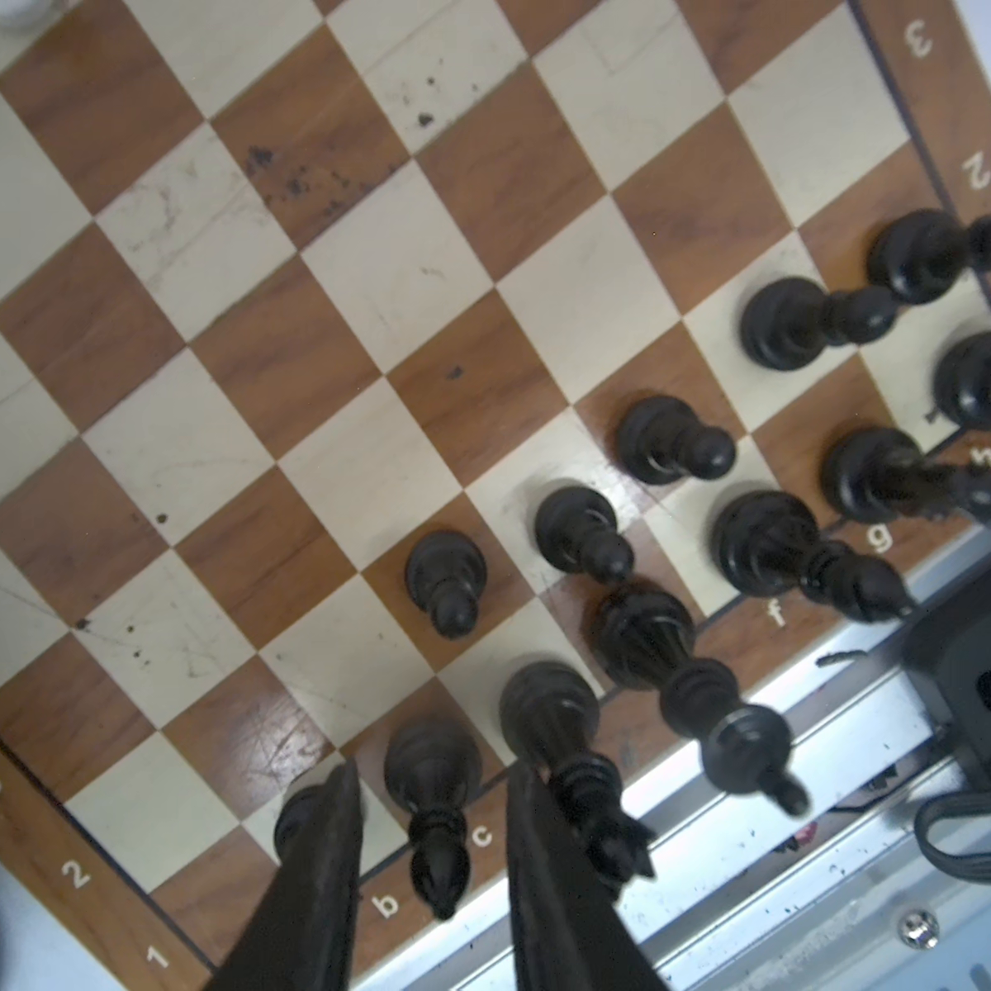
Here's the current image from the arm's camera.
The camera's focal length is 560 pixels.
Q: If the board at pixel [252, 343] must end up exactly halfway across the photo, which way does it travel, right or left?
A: Right.
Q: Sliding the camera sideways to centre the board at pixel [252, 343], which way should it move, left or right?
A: Left.
